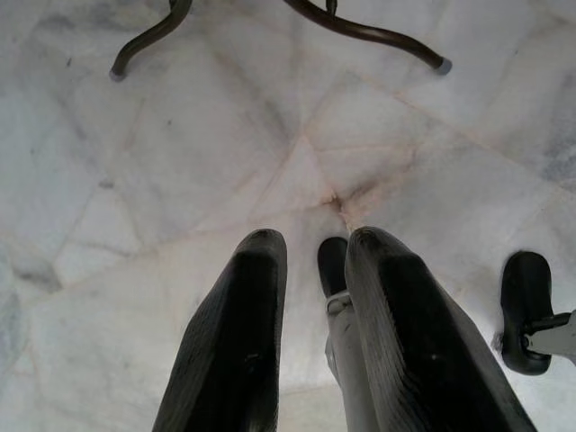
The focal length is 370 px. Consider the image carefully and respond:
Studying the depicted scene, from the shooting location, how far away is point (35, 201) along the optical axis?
0.78 m

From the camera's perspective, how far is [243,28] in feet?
2.39

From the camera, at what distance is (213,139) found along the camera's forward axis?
717mm

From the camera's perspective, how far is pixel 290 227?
26.92 inches

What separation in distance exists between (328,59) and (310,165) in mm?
205

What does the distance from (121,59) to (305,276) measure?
1.810 feet

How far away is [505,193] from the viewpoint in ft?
2.08

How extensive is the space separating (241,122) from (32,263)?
0.54 metres

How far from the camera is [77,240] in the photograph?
75.6 cm

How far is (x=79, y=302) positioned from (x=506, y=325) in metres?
0.81

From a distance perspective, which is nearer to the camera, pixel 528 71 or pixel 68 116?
pixel 528 71

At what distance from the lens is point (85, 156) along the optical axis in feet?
2.53

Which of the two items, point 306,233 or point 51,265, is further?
point 51,265

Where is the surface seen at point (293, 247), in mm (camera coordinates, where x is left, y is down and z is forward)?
(-6, 62, 680)

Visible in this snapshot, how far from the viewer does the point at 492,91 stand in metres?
0.65

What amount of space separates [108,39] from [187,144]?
329 millimetres

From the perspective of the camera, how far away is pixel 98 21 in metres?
0.82

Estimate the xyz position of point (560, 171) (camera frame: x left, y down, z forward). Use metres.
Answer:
(-0.465, -0.074, 0.624)

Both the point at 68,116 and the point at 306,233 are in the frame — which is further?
the point at 68,116

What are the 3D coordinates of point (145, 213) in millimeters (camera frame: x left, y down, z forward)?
(292, -1, 732)

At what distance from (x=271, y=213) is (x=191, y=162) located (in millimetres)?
192
